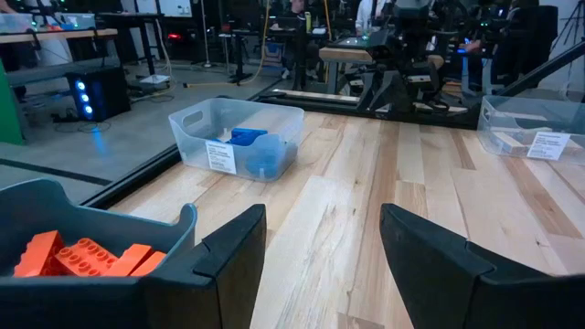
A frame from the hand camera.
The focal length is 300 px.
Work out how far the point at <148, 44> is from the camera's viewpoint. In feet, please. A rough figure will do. 14 ft
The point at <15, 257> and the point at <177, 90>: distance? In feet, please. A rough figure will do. 14 ft
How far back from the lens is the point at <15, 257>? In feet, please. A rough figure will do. 1 ft
